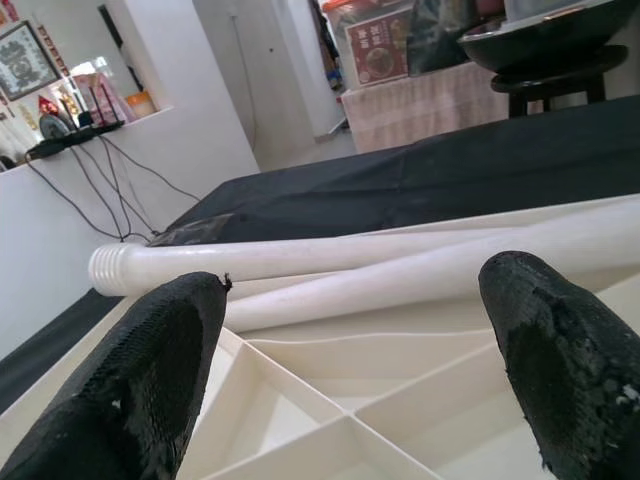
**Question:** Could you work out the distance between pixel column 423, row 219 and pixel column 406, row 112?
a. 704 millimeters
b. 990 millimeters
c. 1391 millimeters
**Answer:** b. 990 millimeters

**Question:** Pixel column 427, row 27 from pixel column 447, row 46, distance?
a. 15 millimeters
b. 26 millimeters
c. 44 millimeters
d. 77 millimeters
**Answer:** d. 77 millimeters

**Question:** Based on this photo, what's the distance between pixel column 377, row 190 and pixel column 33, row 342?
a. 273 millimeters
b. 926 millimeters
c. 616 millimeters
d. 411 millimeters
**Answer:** d. 411 millimeters

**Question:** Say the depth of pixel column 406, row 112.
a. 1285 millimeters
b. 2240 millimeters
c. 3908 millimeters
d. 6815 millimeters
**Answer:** a. 1285 millimeters

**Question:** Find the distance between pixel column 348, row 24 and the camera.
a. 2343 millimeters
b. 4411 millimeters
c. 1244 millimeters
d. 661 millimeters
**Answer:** c. 1244 millimeters

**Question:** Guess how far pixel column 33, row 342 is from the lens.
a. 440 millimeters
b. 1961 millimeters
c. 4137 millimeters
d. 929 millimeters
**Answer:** a. 440 millimeters

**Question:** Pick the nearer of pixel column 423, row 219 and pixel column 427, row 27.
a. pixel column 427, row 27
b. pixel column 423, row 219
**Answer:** b. pixel column 423, row 219

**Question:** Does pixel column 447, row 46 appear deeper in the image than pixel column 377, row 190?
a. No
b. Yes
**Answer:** b. Yes

